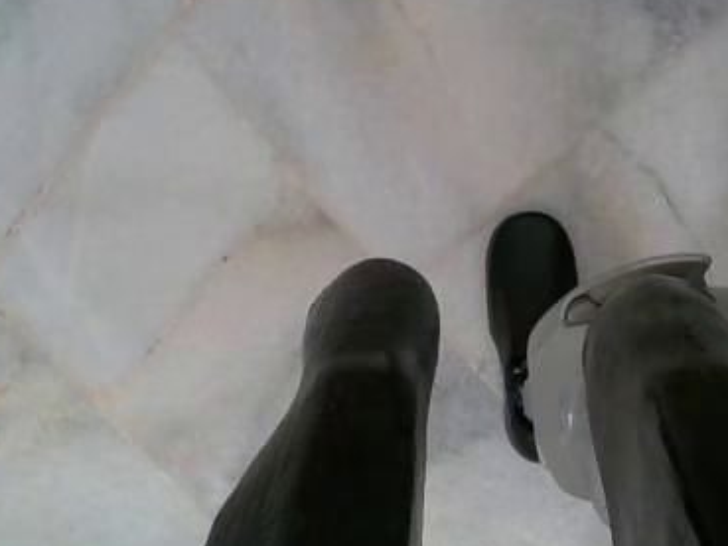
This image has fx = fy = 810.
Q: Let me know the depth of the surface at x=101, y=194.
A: 26.1 inches
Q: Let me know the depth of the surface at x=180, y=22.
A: 25.1 inches
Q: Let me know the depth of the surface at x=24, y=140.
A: 26.3 inches
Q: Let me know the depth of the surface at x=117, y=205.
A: 26.1 inches
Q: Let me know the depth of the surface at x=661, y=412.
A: 2.6 inches
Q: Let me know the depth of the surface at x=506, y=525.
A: 25.6 inches
